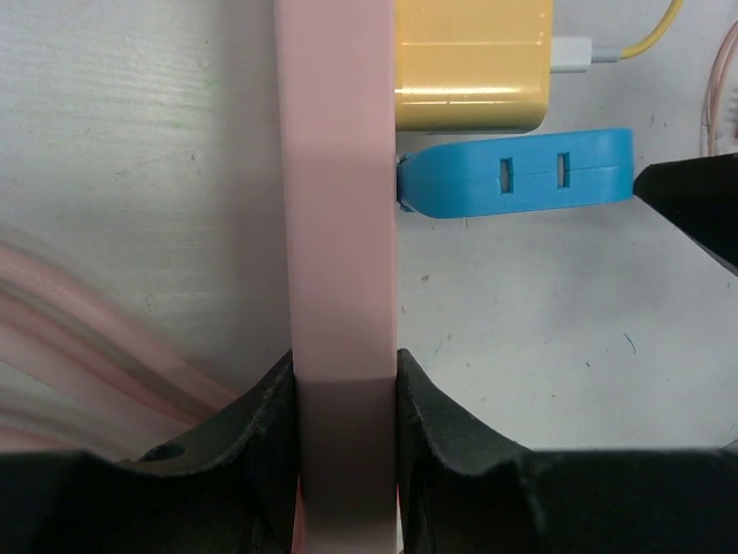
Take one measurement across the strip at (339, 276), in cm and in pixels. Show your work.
True size ≈ 2.6 cm
Endpoints: (288, 277), (395, 276)
Size in pixels = √((395 − 288)² + (277 − 276)²) = 107 px
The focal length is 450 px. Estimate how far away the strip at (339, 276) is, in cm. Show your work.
Distance from the camera = focal length × true size ÷ size in pixels = 450 × 2.6 ÷ 107 = 10.9 cm
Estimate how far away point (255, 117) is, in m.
0.135
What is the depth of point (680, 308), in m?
0.313
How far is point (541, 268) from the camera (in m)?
0.221
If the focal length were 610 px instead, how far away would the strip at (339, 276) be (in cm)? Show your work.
Distance from the camera = focal length × true size ÷ size in pixels = 610 × 2.6 ÷ 107 = 14.8 cm
